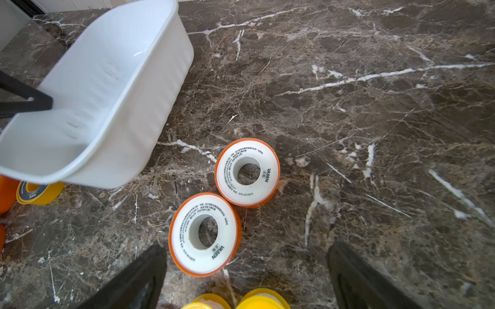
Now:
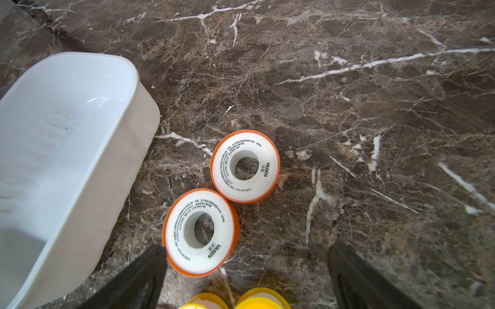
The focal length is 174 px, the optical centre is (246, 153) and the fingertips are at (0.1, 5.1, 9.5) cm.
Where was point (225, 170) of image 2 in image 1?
[229, 176]
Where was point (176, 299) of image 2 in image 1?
[180, 299]
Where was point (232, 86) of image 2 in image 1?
[235, 97]
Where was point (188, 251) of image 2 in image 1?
[193, 252]
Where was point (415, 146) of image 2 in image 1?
[407, 154]
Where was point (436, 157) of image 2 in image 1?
[426, 165]
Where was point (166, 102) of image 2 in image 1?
[173, 112]
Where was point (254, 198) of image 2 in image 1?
[256, 202]
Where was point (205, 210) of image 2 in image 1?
[209, 213]
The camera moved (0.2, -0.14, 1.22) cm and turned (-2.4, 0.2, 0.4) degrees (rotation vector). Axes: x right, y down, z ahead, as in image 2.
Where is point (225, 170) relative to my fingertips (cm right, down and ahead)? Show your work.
Match in image 1: (229, 176)
Lens distortion: small
Corrected for the turn = (229, 176) rotated by (2.4, -0.2, -0.4) degrees = (229, 169)
Disparity in x = 229 − 225 = 4 px, too small to triangulate
Depth by eye ≈ 17.8 cm
Right of the camera = (x − centre x) × depth ÷ focal length = (225 − 246) × 17.8 ÷ 174 = -2.1 cm
Down from the camera = (y − centre y) × depth ÷ focal length = (170 − 153) × 17.8 ÷ 174 = 1.7 cm
Offset = (right, down, depth) − fingertips = (-2.1, 1.7, 17.8) − (0.1, 5.1, 9.5) = (-2.2, -3.4, 8.3) cm
Between the fingers? no
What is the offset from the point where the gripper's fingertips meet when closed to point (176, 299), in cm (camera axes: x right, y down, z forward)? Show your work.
Match in image 1: (180, 299)
Lens distortion: small
Corrected for the turn = (180, 299) rotated by (2.4, -0.2, -0.4) degrees = (182, 288)
Disparity in y = 288 − 299 = -11 px
Pixels from centre = 288 − 153 = 135 px
Depth = (focal length × move down − pixels from centre × move ahead) ÷ disparity = (174 × (-0.14) − 135 × 1.22) ÷ (-11) = (-24.36 − 164.7) ÷ (-11) = -189.06 ÷ (-11) = 17.2 cm
Right of the camera ≈ -7.0 cm
Down from the camera ≈ 13.5 cm
Offset = (right, down, depth) − fingertips = (-7.0, 13.5, 17.2) − (0.1, 5.1, 9.5) = (-7.1, 8.4, 7.7) cm
Between the fingers? no
